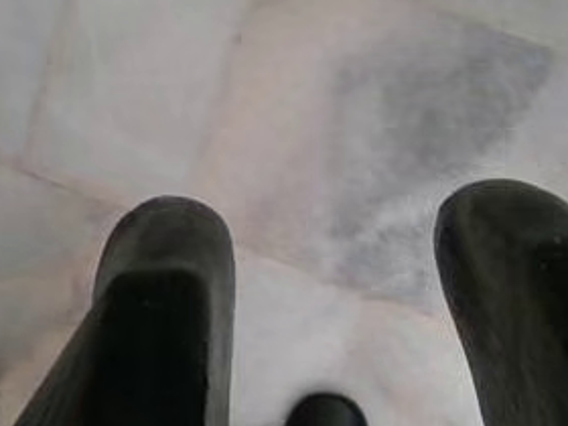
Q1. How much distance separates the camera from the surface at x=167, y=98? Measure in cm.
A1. 68.2 centimetres

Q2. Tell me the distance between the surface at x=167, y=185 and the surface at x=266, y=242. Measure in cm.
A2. 9.4 centimetres

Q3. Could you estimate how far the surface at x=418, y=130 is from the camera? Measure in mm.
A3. 680 millimetres

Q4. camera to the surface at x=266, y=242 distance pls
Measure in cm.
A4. 66.4 centimetres

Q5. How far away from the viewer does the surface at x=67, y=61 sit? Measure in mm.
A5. 685 millimetres

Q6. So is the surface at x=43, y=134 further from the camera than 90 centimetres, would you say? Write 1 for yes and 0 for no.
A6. 0

